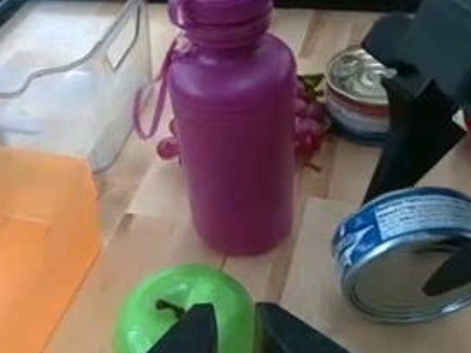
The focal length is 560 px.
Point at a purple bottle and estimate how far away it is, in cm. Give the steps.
Position in the image: (227, 71)
Endpoints: (171, 95), (294, 95)
Apparent size = 294 - 171 = 123 px
Physical size ≈ 6.8 cm
Depth = focal length × physical size / apparent size = 560 × 6.8 / 123 = 31.0 cm
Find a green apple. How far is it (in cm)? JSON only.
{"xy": [186, 286], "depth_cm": 29.0}
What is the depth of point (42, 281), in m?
0.334
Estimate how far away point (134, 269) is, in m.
0.391
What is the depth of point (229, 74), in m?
0.291
